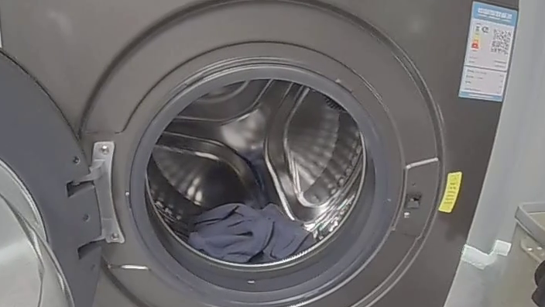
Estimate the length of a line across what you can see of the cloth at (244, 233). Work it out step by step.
Real span ≈ 19.6 cm
Opposite edges: (190, 233), (307, 233)
Span in the image = 307 - 190 = 117 px
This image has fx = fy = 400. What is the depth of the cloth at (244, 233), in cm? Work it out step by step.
Distance from the camera = focal length · real span / span in the image = 400 · 19.6 / 117 = 67.0 cm
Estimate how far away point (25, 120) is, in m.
0.34
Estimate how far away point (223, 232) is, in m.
0.66
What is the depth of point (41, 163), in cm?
36.6
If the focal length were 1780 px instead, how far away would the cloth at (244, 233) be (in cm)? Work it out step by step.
Distance from the camera = focal length · real span / span in the image = 1780 · 19.6 / 117 = 298.2 cm
